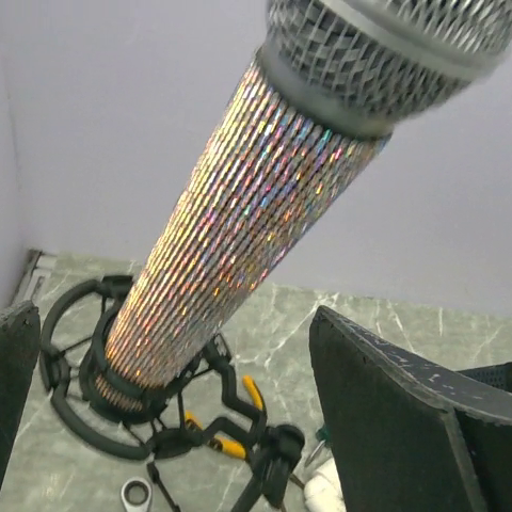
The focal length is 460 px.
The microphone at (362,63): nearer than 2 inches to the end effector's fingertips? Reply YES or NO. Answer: NO
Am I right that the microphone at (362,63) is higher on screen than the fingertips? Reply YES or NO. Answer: YES
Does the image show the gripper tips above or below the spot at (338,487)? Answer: above
